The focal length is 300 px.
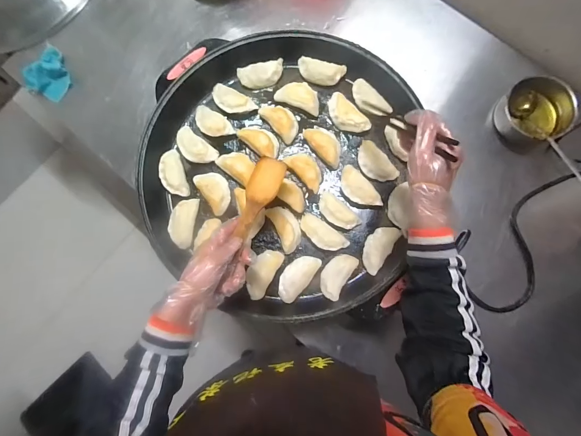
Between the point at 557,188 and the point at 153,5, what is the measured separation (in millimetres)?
1019

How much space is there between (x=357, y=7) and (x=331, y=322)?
72.6cm

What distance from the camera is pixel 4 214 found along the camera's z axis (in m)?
1.637

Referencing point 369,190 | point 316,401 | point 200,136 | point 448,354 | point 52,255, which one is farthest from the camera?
point 52,255

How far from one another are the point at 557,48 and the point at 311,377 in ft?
2.646

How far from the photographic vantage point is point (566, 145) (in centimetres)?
66.8

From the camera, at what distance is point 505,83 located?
2.226 feet

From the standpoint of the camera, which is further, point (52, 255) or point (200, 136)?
point (52, 255)

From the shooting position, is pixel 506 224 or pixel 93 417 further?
pixel 506 224

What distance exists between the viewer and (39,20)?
78.3 cm

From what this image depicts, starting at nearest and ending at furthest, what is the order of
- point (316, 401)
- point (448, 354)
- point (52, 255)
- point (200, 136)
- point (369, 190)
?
point (316, 401)
point (448, 354)
point (369, 190)
point (200, 136)
point (52, 255)

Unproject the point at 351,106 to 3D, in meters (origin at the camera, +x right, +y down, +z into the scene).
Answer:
(0.122, -0.222, 0.606)

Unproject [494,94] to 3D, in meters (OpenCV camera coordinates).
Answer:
(0.467, -0.282, 0.678)

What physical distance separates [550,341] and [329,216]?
2.418ft

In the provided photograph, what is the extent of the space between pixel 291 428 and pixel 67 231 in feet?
6.138

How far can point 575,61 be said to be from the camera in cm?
60.2

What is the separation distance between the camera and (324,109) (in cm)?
63.0

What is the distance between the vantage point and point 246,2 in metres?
0.746

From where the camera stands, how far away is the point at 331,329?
62.4 centimetres

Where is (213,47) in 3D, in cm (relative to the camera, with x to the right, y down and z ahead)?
(-15.2, -33.9, 61.5)

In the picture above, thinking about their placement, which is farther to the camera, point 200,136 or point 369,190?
point 200,136

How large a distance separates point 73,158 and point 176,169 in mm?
1404

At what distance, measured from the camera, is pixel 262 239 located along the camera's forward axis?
59.8 centimetres
